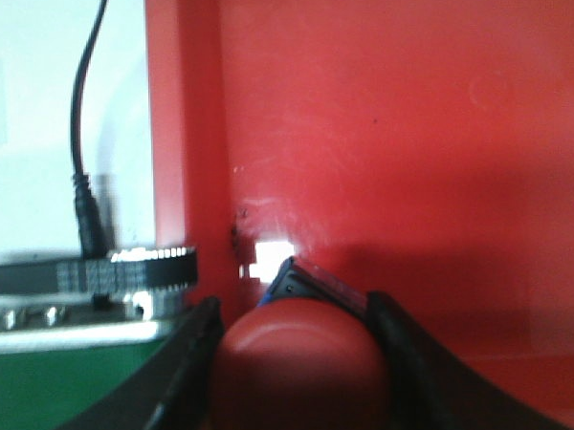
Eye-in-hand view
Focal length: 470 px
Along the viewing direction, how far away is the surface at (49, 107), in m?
About 0.229 m
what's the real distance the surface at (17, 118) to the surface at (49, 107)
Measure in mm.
About 17 mm
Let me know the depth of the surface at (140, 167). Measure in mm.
About 221 mm
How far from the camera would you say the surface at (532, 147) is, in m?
About 0.198 m
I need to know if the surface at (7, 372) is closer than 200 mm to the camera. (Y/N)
Y
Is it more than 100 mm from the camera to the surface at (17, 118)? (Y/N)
Y
